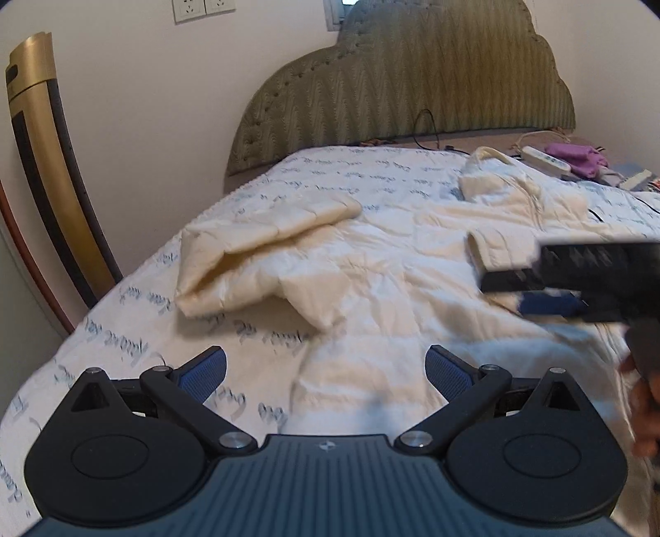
Give a pixel on a power strip, and its distance along the optical axis in cm. column 545, row 159, 69.9 centimetres
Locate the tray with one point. I can't spot any tray.
What's the straight distance from the green padded headboard at column 413, row 83 over to point column 395, row 233? Close to 81.7 centimetres.
I need to know which of the white quilted jacket at column 371, row 264 and point column 251, row 374 is farther from the camera. That would be the white quilted jacket at column 371, row 264.
Which one's nearer, point column 298, row 417 or point column 492, row 420? Looks like point column 492, row 420.
Please tell me whether point column 435, row 371 or point column 123, row 124 is farther from the camera. Farther: point column 123, row 124
